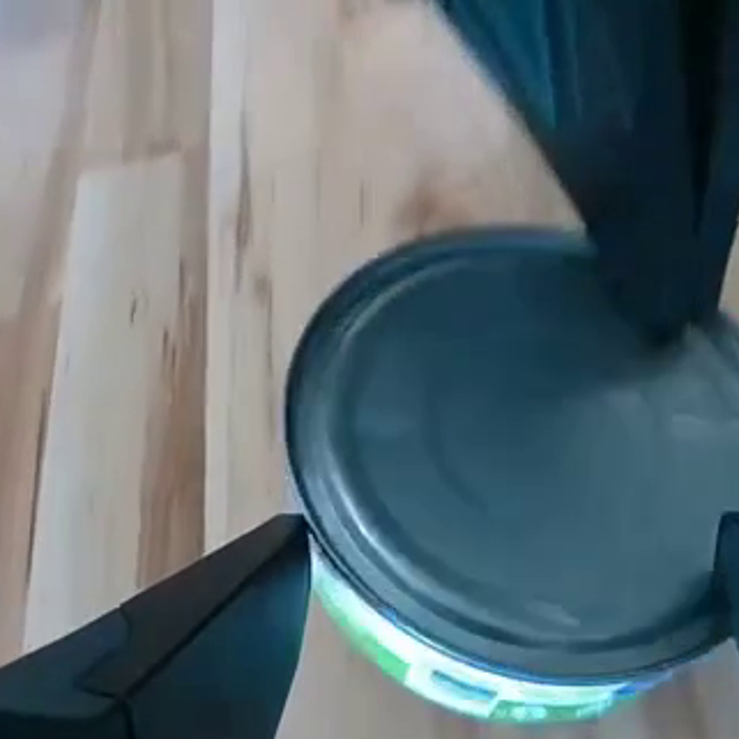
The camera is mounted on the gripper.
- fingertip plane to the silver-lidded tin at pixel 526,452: 1.3 centimetres.
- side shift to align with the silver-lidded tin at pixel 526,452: Right 0.1 centimetres.
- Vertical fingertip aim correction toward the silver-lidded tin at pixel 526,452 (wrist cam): Up.
